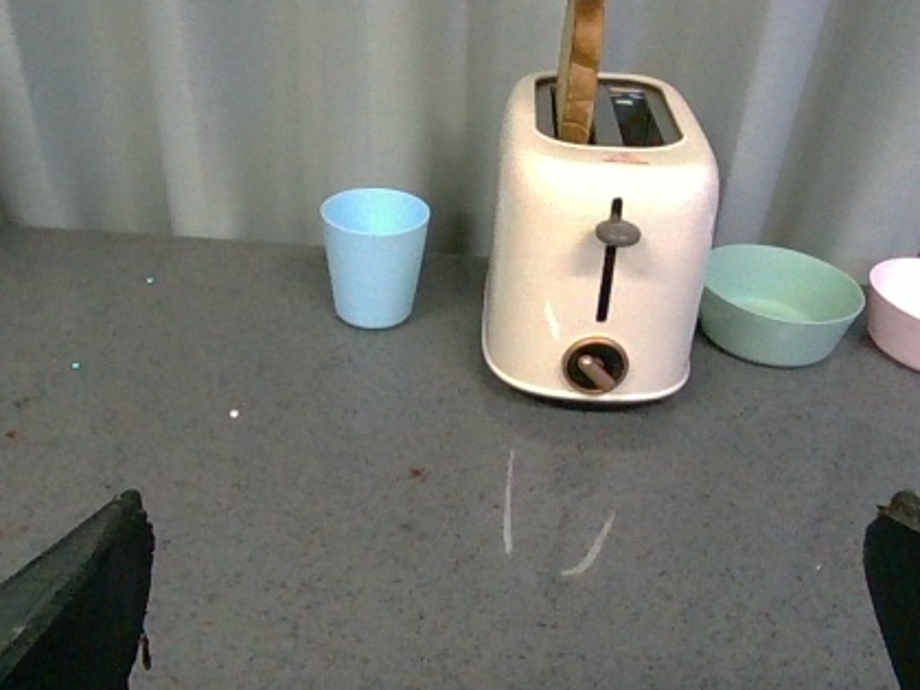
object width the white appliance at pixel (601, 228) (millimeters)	123
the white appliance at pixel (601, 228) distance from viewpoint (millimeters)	470
